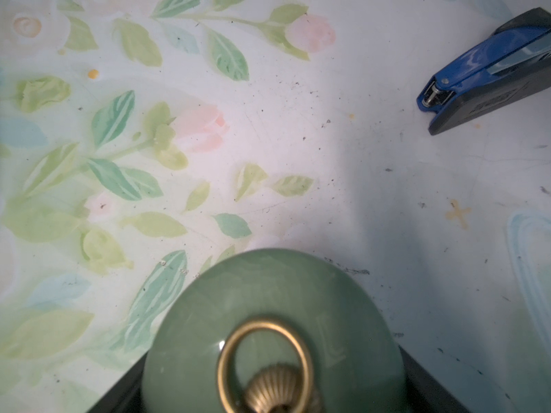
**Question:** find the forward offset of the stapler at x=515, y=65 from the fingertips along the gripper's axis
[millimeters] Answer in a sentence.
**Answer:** Depth-wise, along the approach, the stapler at x=515, y=65 lies in front of the fingers by 145 millimeters.

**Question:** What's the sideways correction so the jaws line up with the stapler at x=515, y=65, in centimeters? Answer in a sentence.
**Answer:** The arm's lateral step to align the jaws with the stapler at x=515, y=65 is 19 centimeters to the right.

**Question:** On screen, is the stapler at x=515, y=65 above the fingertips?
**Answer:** Yes.

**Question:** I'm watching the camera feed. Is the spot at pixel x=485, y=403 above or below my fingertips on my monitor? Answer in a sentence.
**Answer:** In the camera image, the spot at pixel x=485, y=403 is below the fingertips.

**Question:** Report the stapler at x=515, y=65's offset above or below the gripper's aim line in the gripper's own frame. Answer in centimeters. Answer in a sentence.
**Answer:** For the arm to point straight at the stapler at x=515, y=65, its up/down shift in the gripper's own frame is 10 centimeters up.

